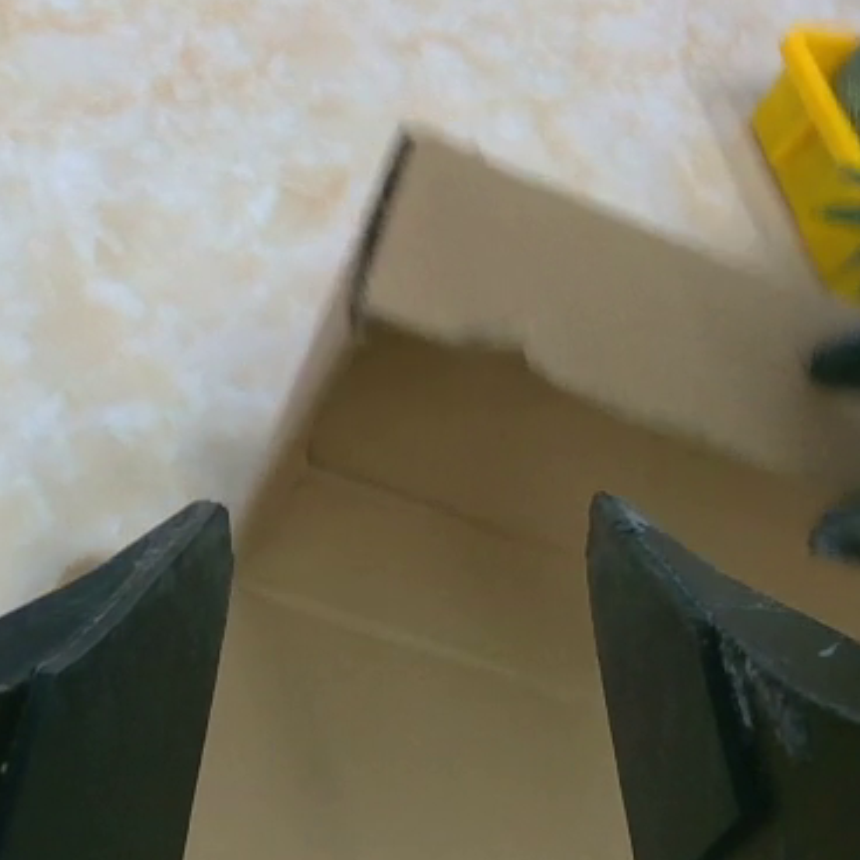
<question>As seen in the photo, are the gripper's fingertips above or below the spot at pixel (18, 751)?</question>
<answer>above</answer>
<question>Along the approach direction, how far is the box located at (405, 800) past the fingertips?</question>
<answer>0.018 m</answer>
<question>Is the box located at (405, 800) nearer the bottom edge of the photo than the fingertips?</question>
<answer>yes</answer>
